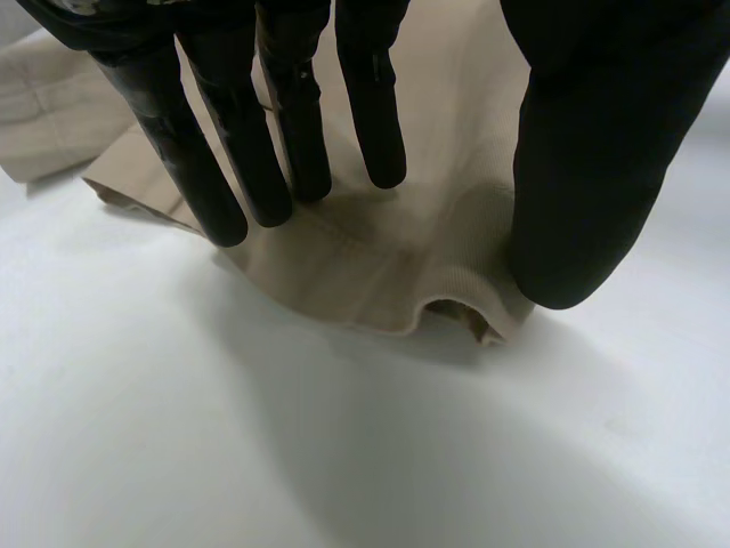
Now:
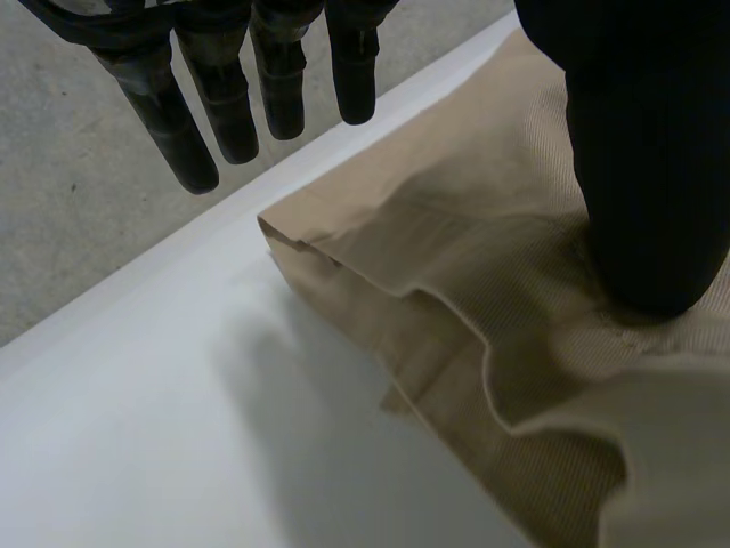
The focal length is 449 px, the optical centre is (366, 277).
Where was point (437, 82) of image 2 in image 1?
out of view
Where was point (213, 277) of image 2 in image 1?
out of view
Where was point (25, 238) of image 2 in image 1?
out of view
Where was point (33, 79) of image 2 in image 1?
out of view
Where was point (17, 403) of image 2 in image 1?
out of view
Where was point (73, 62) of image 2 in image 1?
out of view
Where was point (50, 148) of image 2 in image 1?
out of view
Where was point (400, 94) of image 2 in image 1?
out of view
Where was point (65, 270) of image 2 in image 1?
out of view
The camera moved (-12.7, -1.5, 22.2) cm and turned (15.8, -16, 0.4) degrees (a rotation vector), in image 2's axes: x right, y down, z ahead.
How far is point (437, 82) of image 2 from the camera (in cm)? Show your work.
Same point in image 1: out of view, so can't triangulate
Depth ≈ 52.6 cm
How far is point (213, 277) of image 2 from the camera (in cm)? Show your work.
Same point in image 1: out of view, so can't triangulate
Depth ≈ 31.3 cm
